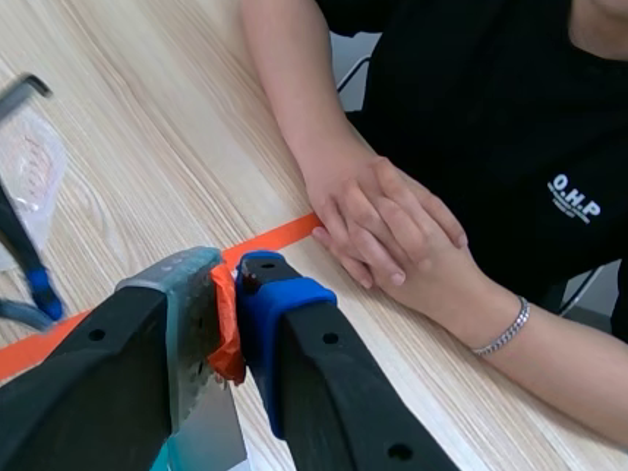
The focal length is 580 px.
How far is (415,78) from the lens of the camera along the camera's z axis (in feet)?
1.992

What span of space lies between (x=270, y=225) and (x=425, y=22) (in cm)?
26.0

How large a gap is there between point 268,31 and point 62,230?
1.009 ft

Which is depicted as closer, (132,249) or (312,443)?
(312,443)

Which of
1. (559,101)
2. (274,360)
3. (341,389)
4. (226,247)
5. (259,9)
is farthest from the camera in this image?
(259,9)

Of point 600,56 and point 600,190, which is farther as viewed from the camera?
point 600,190

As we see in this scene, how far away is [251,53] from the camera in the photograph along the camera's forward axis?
0.626m

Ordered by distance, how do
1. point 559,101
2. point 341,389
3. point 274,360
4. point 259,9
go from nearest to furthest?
point 341,389, point 274,360, point 559,101, point 259,9

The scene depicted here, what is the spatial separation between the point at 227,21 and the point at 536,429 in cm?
53.5

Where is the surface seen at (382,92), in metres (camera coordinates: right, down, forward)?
(0.076, -0.159, 0.652)

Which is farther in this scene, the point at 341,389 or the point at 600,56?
the point at 600,56

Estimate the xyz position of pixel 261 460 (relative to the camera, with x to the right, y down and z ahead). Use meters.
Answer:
(-0.038, 0.160, 0.399)

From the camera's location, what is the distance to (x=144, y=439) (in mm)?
97

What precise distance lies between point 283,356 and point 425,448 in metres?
0.040

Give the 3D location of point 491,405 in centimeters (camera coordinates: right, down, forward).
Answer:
(15.8, 15.3, 51.3)

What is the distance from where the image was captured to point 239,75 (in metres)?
0.617

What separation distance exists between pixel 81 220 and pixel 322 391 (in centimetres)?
41.1

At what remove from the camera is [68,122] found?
49.1cm

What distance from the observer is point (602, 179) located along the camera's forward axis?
544 mm

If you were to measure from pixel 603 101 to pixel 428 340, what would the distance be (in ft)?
0.854

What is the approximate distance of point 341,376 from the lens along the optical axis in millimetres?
80

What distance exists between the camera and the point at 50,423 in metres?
0.067

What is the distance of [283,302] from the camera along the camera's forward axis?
0.101m
